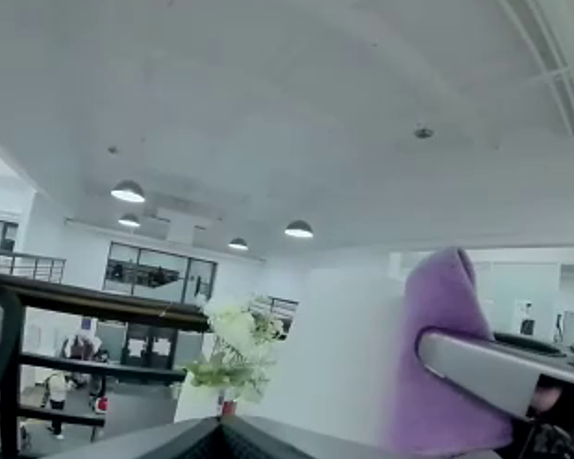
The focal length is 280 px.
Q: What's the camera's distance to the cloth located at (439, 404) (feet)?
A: 0.5 feet.
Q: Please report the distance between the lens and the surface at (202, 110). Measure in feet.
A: 11.9 feet.
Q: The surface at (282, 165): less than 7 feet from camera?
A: No.
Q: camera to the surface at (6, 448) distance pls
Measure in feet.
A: 1.3 feet.
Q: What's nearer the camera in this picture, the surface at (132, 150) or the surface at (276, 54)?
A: The surface at (276, 54).
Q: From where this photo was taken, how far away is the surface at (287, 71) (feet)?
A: 10.1 feet.
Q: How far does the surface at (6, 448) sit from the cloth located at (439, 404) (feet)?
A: 3.6 feet.
